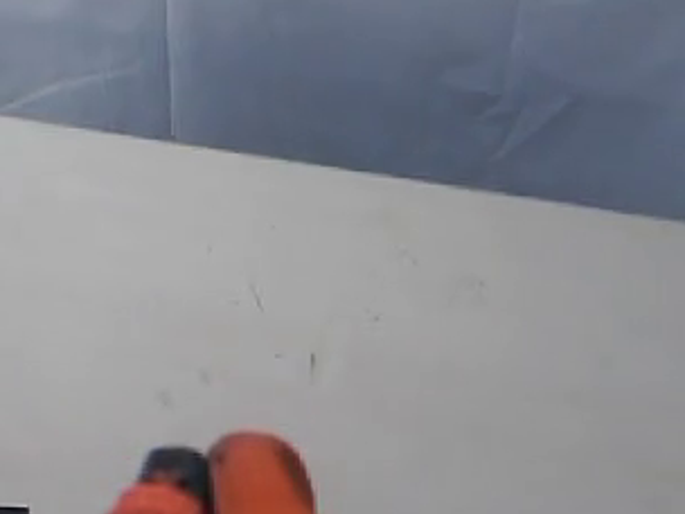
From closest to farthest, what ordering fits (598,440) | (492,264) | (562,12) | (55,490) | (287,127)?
1. (55,490)
2. (598,440)
3. (492,264)
4. (562,12)
5. (287,127)

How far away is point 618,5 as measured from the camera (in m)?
0.79

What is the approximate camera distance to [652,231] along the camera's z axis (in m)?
0.73

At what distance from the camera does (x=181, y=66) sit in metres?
0.88

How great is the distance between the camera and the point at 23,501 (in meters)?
0.51

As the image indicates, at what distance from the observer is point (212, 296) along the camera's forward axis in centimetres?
64.0

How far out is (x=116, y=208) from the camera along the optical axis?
69.8cm

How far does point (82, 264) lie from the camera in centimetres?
65.0

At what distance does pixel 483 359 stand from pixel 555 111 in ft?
0.94

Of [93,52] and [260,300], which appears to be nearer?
[260,300]

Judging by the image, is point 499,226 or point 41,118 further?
point 41,118

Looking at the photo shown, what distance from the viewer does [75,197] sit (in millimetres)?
703

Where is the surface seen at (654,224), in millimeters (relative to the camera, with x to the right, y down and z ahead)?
(195, -21, 736)

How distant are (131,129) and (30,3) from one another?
0.13 metres

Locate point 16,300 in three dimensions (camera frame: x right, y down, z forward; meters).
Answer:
(-0.186, 0.025, 0.619)

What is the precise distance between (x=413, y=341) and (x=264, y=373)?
0.287ft

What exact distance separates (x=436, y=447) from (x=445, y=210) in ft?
0.67
